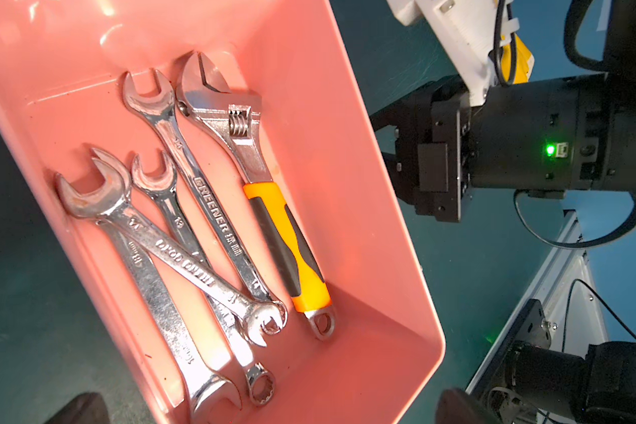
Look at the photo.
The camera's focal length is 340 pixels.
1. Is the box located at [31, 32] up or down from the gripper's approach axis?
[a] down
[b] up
[b]
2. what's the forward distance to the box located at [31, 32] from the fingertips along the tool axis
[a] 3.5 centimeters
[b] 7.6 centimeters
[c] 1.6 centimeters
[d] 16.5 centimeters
[b]
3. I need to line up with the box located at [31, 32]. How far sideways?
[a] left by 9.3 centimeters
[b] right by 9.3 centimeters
[a]
